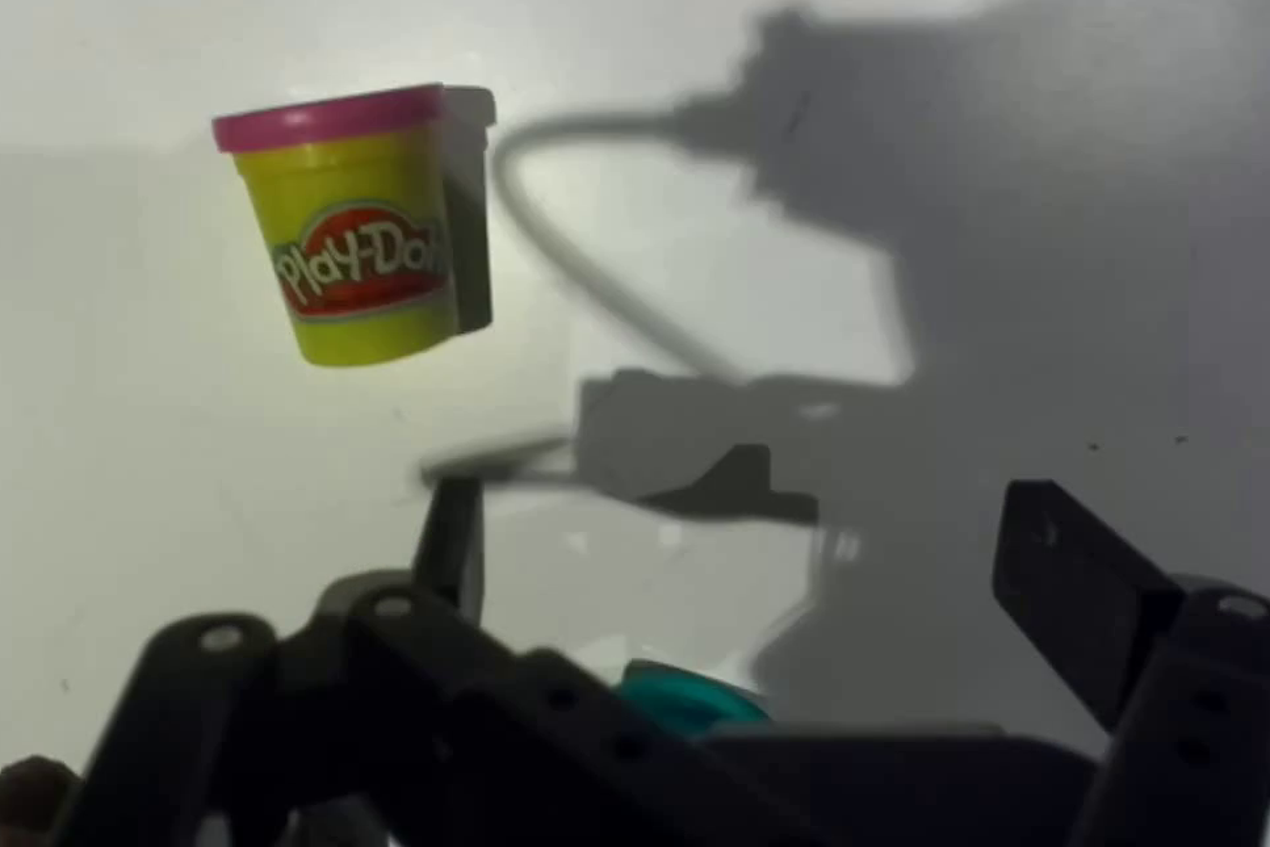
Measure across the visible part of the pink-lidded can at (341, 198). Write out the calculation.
True span: about 5.4 cm
Edges: (326, 102), (367, 362)
Apparent span = sqrt((367 - 326)^2 + (362 - 102)^2) = 263 px
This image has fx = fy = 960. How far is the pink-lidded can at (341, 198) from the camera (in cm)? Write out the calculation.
Depth = focal length * true span / apparent span = 960 * 5.4 / 263 = 19.7 cm
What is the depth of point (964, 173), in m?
0.224
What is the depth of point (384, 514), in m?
0.258
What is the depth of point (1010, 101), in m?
0.220
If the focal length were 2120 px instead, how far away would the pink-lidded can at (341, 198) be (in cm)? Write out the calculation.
Depth = focal length * true span / apparent span = 2120 * 5.4 / 263 = 43.5 cm
